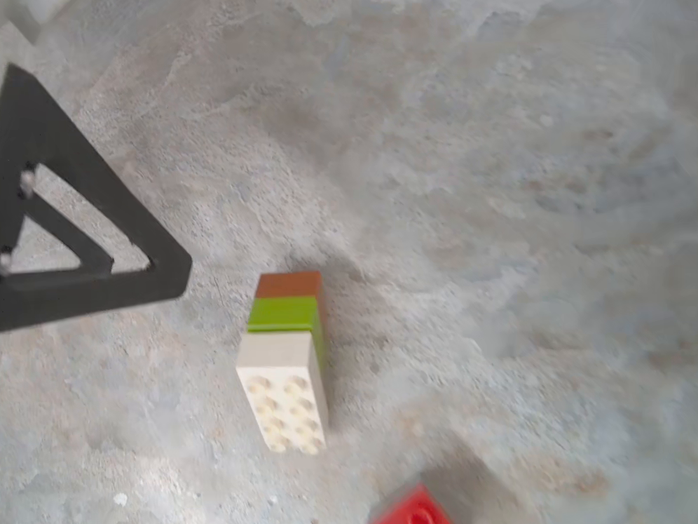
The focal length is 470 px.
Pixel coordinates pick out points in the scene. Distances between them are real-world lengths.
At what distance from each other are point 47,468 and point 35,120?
239 millimetres

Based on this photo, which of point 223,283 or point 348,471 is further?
point 223,283

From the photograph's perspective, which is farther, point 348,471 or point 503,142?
point 503,142

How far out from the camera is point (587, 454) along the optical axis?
0.24m

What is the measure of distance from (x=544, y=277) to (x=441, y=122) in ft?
0.30

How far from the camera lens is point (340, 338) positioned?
0.863 ft

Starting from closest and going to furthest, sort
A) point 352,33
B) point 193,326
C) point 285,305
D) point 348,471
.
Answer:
point 285,305 < point 348,471 < point 193,326 < point 352,33

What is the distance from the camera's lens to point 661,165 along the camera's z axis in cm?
26.4

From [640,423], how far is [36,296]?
256mm

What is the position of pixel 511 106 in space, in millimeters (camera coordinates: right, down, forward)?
(78, -74, 277)

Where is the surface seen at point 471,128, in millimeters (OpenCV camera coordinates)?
(60, -65, 277)

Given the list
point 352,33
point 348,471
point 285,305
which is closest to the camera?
point 285,305

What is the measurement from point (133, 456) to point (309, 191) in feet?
0.60

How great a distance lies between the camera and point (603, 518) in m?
0.24

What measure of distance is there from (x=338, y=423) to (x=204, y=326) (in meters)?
0.09

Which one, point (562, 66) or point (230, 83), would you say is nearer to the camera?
point (562, 66)

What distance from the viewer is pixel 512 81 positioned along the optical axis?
279mm

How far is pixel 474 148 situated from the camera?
275mm

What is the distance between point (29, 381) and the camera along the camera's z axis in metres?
0.28

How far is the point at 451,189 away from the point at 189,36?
0.643ft

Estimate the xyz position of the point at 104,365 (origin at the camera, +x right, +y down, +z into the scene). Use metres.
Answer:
(-0.156, 0.062, 0.274)

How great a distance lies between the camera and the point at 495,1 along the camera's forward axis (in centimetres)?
28.9

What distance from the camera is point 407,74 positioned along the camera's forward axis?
0.943 feet
